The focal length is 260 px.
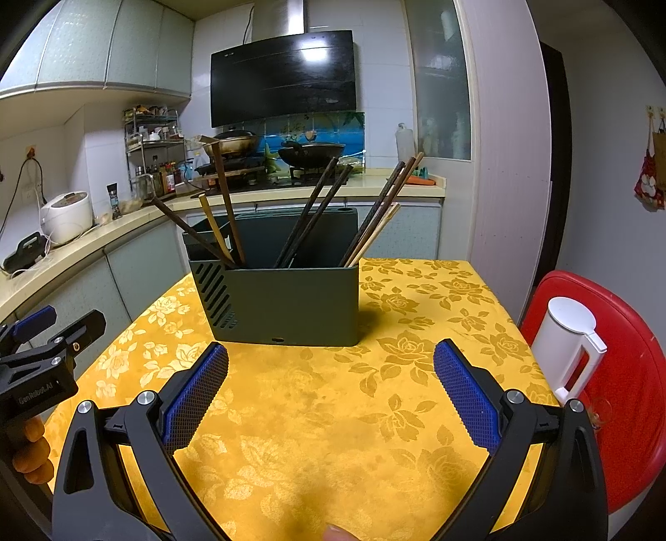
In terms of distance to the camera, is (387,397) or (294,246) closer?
(387,397)

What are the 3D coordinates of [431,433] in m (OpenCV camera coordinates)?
(0.096, 0.153, 0.195)

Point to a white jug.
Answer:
(566, 346)

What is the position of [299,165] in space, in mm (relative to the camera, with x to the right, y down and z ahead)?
(-143, -493, 1093)

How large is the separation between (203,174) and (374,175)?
88.9 cm

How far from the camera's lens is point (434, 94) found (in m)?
0.851

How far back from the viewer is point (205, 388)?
0.260 feet

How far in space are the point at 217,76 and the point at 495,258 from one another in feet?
5.449

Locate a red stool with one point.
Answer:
(620, 375)

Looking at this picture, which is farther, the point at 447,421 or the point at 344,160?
the point at 344,160

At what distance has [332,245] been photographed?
304 millimetres

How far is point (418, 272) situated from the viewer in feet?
1.638

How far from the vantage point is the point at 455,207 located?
0.789 m

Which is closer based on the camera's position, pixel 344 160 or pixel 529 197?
pixel 529 197

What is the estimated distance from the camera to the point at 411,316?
14.59 inches

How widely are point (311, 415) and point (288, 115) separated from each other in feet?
4.557

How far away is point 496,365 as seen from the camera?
0.259 meters

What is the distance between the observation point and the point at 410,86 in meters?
1.140

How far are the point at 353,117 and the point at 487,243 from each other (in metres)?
1.043
